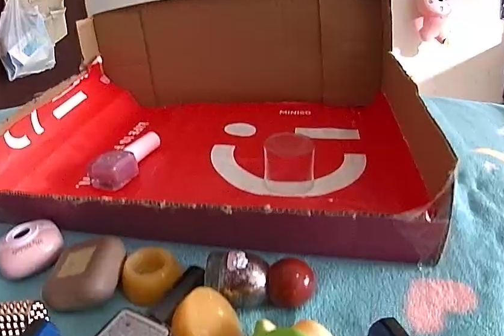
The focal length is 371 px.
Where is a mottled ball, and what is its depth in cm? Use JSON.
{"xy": [237, 276], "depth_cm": 18.5}
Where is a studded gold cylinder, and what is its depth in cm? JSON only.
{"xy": [15, 321], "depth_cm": 17.4}
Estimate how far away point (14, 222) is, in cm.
27.9
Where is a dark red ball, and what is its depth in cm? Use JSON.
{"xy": [289, 282], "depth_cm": 18.3}
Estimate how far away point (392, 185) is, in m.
0.25
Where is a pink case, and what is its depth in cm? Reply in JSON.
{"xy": [28, 248], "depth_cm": 22.0}
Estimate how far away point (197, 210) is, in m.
0.20
